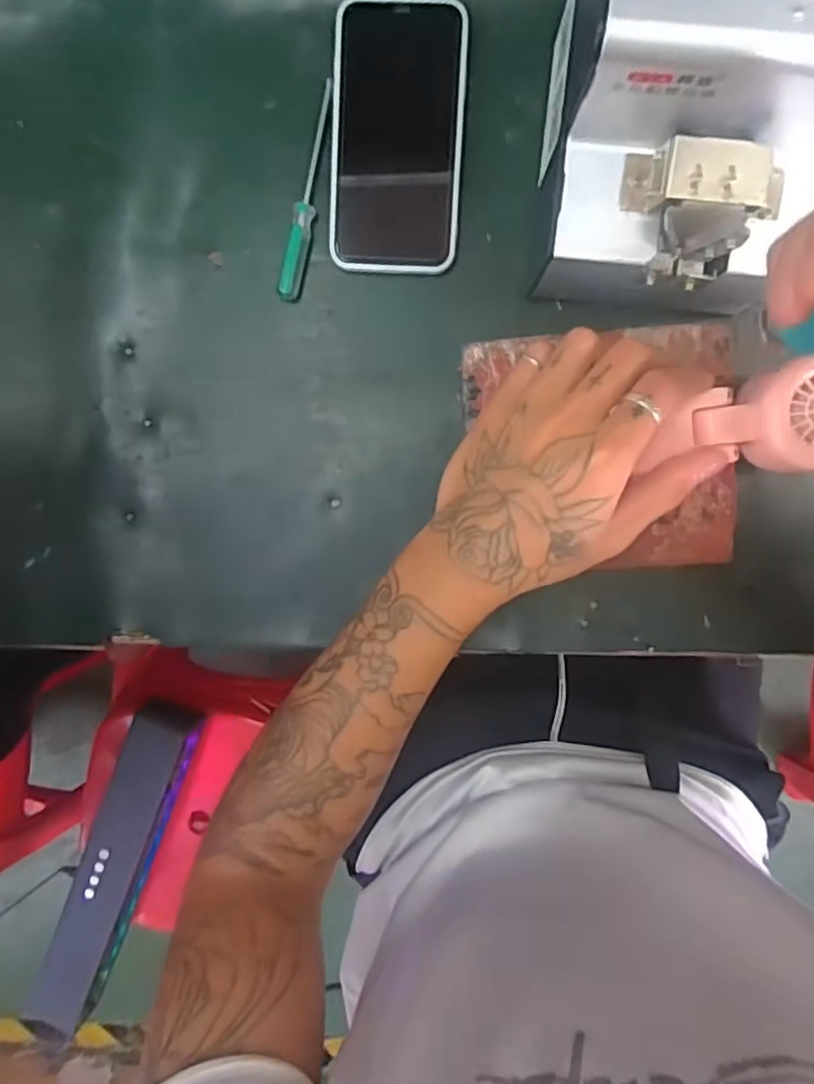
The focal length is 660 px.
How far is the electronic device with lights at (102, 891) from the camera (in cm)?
71.3
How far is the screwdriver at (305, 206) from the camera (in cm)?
39.1
